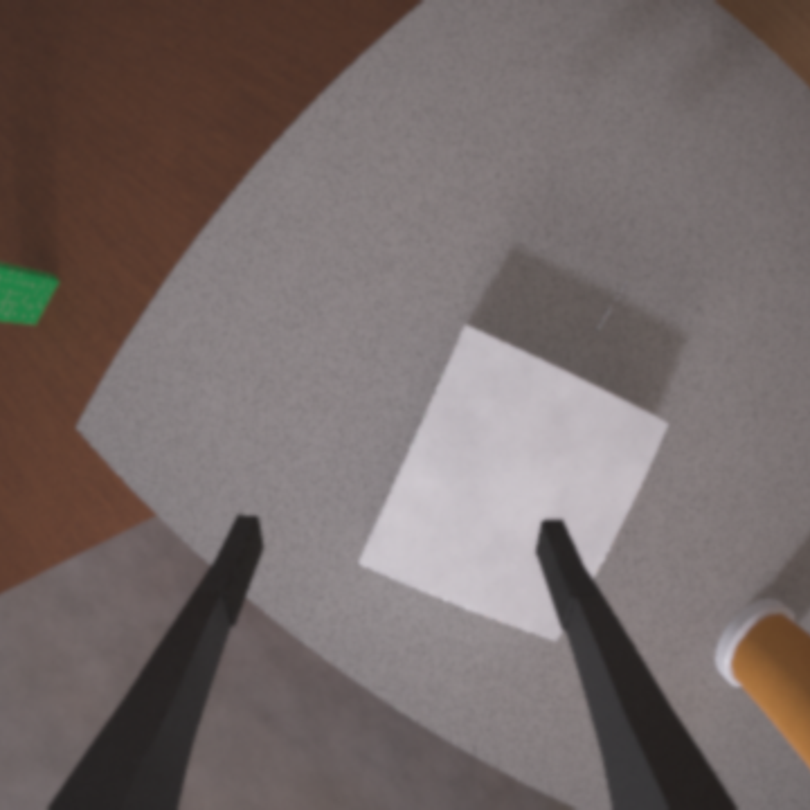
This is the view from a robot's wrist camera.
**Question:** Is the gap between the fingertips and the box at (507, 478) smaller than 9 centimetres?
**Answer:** Nope.

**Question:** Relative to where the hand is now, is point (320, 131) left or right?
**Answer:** My answer: left.

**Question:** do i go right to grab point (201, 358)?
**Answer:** Nope.

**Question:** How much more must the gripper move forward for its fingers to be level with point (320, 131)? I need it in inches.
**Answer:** 12.0 inches or so.

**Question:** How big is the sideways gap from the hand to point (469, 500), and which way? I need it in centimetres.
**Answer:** 4.2 centimetres right, roughly.

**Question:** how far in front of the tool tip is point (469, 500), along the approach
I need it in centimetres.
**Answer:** 15.3 centimetres in the pointing direction.

